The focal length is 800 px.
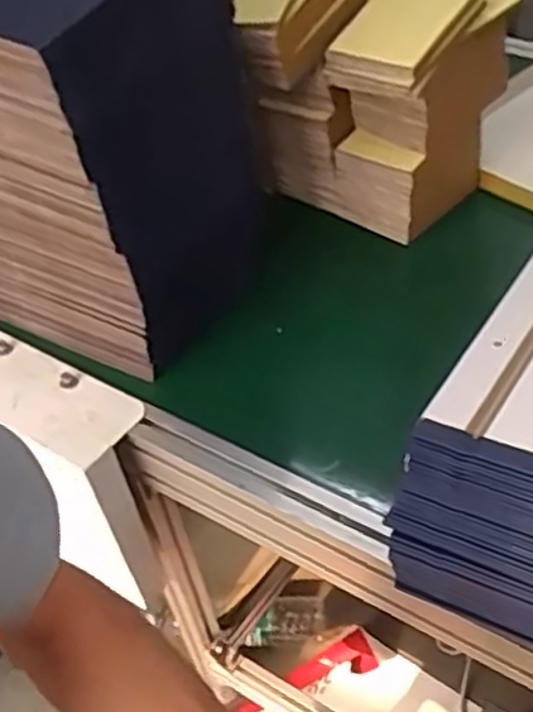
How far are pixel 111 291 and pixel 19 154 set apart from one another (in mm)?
132

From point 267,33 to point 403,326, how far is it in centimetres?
31.8

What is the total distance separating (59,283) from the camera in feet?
2.76

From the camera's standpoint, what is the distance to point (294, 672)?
50.24 inches

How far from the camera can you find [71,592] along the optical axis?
0.45m

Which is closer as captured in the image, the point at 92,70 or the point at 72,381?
the point at 92,70

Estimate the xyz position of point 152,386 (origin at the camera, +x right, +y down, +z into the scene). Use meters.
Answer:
(-0.114, 0.036, 0.834)

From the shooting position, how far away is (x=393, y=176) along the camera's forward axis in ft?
3.03

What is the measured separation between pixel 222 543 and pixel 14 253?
68.3 centimetres

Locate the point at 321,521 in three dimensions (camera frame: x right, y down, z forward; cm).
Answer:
(4.8, 14.5, 68.2)

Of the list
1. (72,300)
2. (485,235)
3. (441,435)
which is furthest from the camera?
(485,235)

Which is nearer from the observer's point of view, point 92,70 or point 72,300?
point 92,70

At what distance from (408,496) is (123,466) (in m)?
0.39

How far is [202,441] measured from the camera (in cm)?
76.8

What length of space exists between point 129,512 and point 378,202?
1.460ft

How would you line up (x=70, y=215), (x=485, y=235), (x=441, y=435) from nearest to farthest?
(x=441, y=435) → (x=70, y=215) → (x=485, y=235)

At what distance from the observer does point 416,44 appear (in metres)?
0.86

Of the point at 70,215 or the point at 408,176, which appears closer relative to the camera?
the point at 70,215

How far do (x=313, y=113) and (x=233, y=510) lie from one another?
1.473 ft

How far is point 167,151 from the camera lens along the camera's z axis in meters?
0.77

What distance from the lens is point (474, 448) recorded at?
1.510ft

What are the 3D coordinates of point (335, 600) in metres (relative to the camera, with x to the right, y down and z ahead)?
(0.122, 0.430, 1.358)

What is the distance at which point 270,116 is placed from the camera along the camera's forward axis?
1.01m
